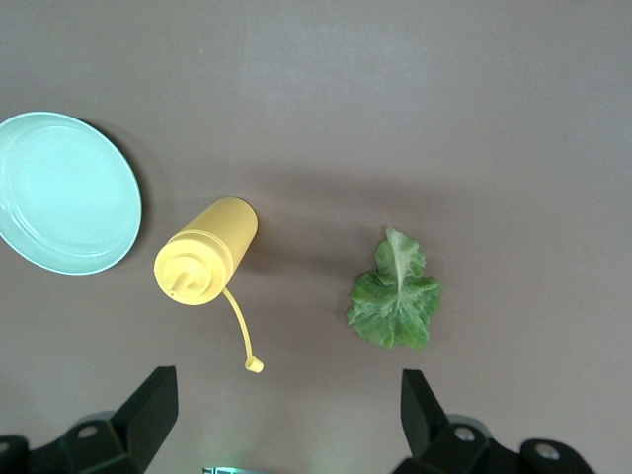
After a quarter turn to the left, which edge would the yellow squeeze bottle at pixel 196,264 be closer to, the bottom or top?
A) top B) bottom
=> B) bottom
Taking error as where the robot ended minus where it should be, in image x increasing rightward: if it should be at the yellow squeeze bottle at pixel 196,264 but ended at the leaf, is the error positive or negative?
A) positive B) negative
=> A) positive
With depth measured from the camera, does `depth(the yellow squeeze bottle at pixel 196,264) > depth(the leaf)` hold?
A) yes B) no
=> B) no
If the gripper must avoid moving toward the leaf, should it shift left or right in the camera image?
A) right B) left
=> B) left
